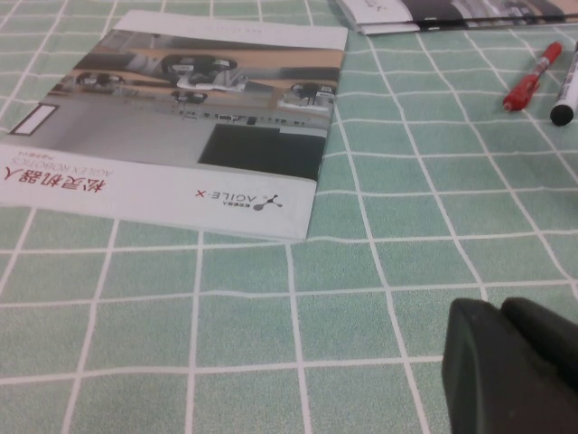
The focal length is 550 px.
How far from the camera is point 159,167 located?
1.149 feet

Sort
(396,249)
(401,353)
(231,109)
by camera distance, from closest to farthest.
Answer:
(401,353), (396,249), (231,109)

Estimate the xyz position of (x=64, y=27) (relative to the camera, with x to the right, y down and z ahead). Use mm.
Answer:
(-201, -181, 509)

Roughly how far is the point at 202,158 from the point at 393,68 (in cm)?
20.0

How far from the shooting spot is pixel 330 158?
0.364m

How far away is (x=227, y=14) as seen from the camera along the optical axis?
1.767 ft

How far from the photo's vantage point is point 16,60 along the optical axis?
1.502 ft

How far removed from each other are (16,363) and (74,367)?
26 millimetres

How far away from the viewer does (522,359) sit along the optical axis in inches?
3.34

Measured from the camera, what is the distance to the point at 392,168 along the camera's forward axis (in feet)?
1.174

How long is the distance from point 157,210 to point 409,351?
162mm

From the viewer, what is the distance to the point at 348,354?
250mm

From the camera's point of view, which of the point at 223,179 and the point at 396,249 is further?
the point at 223,179

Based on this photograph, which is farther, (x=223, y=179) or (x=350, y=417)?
(x=223, y=179)

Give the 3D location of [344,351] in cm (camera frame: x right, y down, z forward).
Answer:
(2.8, 5.8, 25.2)

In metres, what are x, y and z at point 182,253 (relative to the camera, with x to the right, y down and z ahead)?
(-0.054, 0.016, 0.295)

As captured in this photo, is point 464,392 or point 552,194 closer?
point 464,392

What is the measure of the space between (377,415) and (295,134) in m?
0.210

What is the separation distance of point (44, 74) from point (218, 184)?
0.669 feet

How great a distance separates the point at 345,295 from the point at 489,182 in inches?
5.49

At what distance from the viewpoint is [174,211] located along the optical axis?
0.320 meters

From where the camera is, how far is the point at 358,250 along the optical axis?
0.301 metres

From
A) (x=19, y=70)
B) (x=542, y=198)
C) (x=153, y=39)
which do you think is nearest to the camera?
(x=542, y=198)
